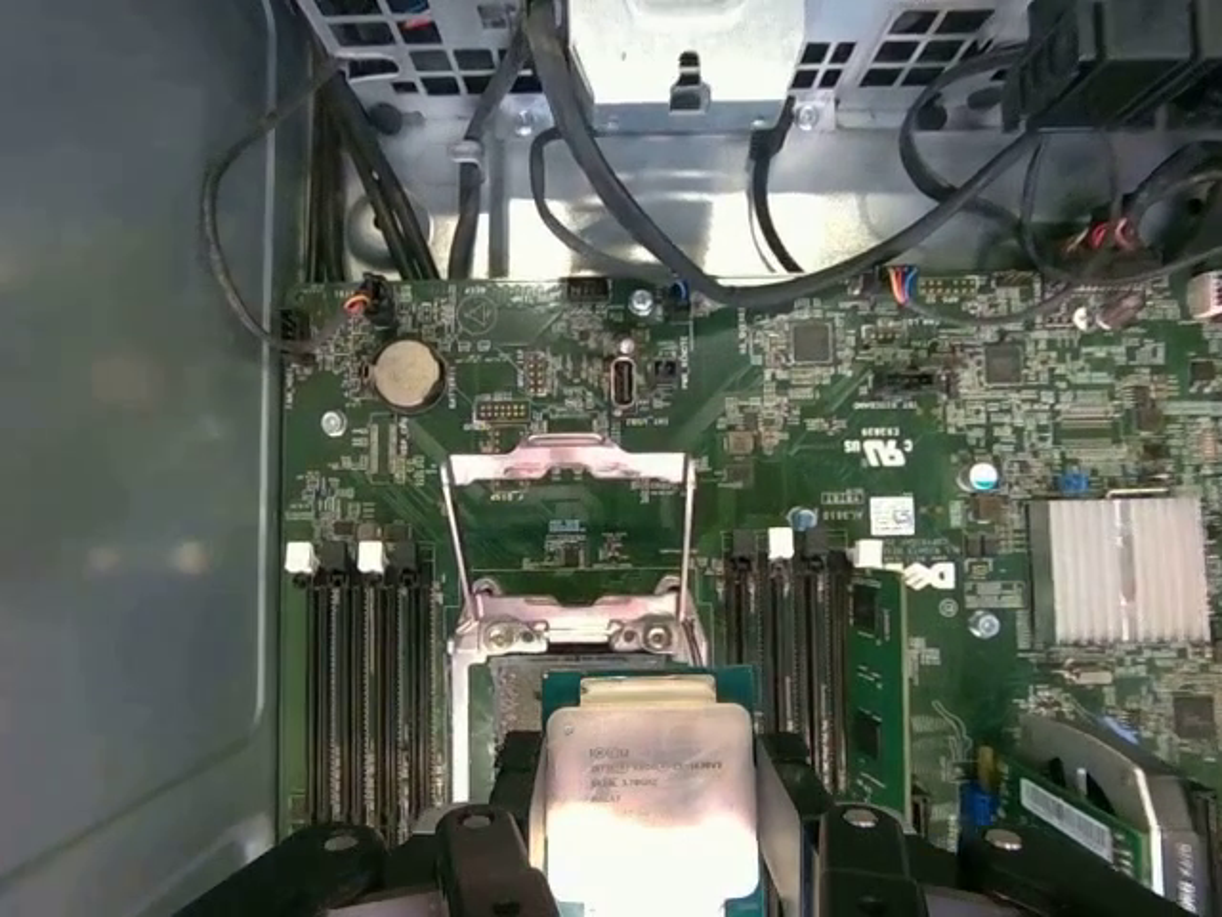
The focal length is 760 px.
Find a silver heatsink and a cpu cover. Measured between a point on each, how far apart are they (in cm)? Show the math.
Silver heatsink: at (1116, 570), depth: about 21.3 cm
Cpu cover: at (568, 457), depth: about 22.8 cm
Offset across the image: about 15.9 cm
Depth offset = 22.8 - 21.3 = 1.5 cm
Total distance = sqrt(offset across the image^2 + depth offset^2) = sqrt(15.9^2 + 1.5^2) = 16.0 cm
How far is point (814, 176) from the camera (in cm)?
24.8
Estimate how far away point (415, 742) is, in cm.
22.2
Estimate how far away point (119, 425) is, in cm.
15.8
